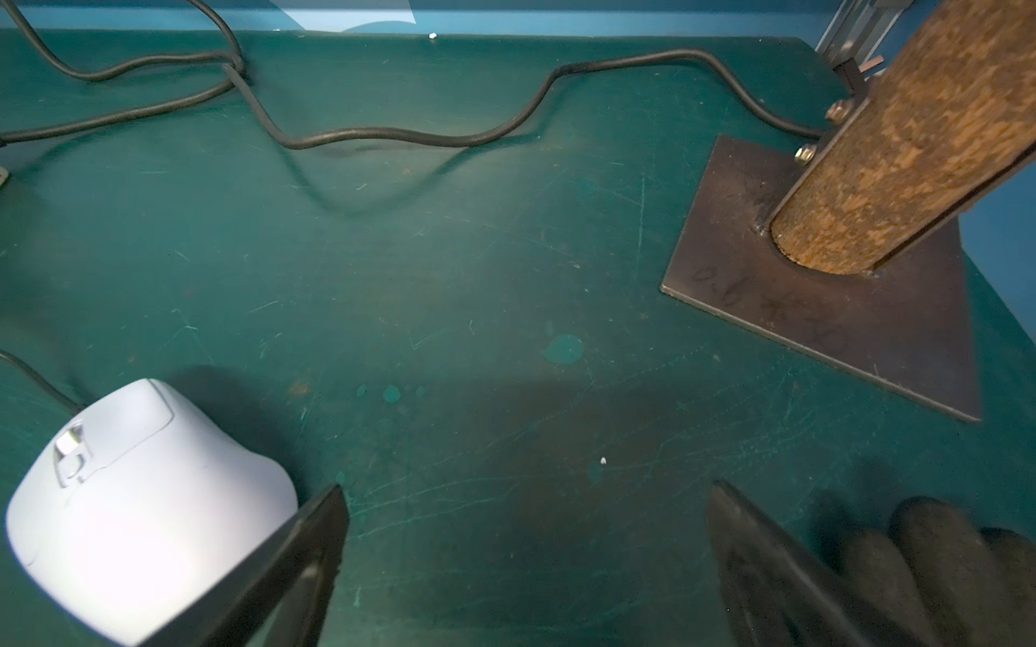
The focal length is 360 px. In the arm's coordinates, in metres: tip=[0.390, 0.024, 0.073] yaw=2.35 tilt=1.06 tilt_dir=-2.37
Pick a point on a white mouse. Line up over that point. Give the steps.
White mouse: pixel (140, 504)
Spot straight below the gripper: (518, 538)
Error right in the picture ~ -0.128 m
Error up in the picture ~ 0.006 m
Picture right, in the arm's axes = (cos(yaw), sin(yaw)) = (cos(2.35), sin(2.35)) = (-0.703, 0.711)
Picture up, in the arm's axes = (-sin(yaw), cos(yaw)) = (-0.711, -0.703)
Move = error right * picture right + error up * picture up = -0.128 * (-0.703, 0.711) + 0.006 * (-0.711, -0.703) = (0.086, -0.095) m
New position = tip + move = (0.390, 0.024) + (0.086, -0.095) = (0.476, -0.071) m
Length of the move = sqrt(0.086**2 + (-0.095)**2) = 0.128 m
Lined up to begin with (within 0.02 m)? 0.128 >= 0.02, so no
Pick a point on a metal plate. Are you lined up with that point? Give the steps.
Metal plate: pixel (784, 314)
Spot straight below the gripper: (518, 538)
Error right in the picture ~ 0.144 m
Error up in the picture ~ 0.098 m
Picture right, in the arm's axes = (cos(yaw), sin(yaw)) = (cos(2.35), sin(2.35)) = (-0.703, 0.711)
Picture up, in the arm's axes = (-sin(yaw), cos(yaw)) = (-0.711, -0.703)
Move = error right * picture right + error up * picture up = 0.144 * (-0.703, 0.711) + 0.098 * (-0.711, -0.703) = (-0.171, 0.033) m
New position = tip + move = (0.390, 0.024) + (-0.171, 0.033) = (0.219, 0.057) m
Length of the move = sqrt((-0.171)**2 + 0.033**2) = 0.174 m
Lined up (within 0.02 m)? 0.174 >= 0.02, so no
